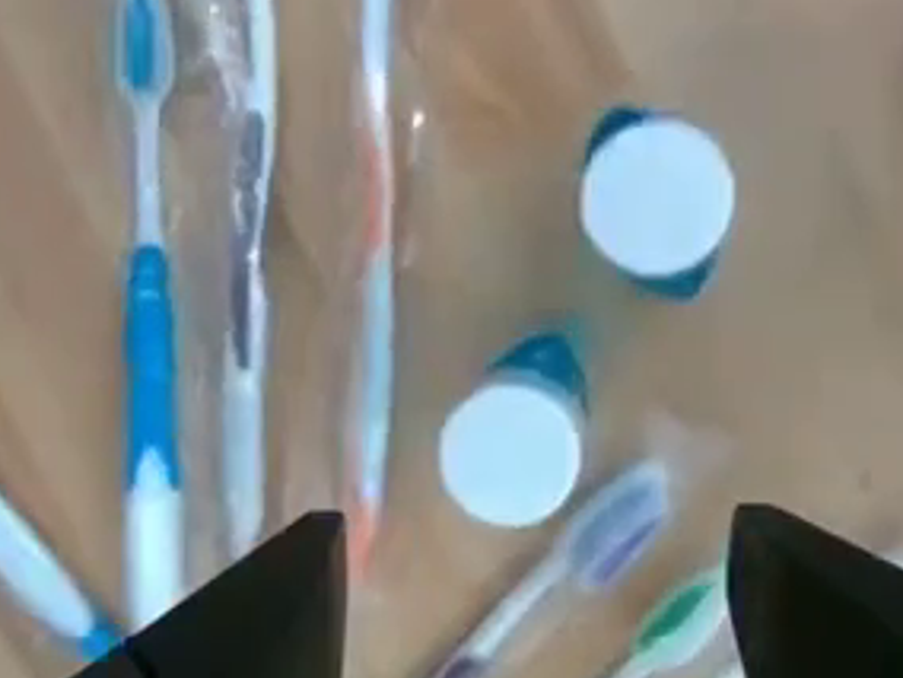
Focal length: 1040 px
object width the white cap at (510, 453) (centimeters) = 2
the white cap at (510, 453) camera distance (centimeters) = 16
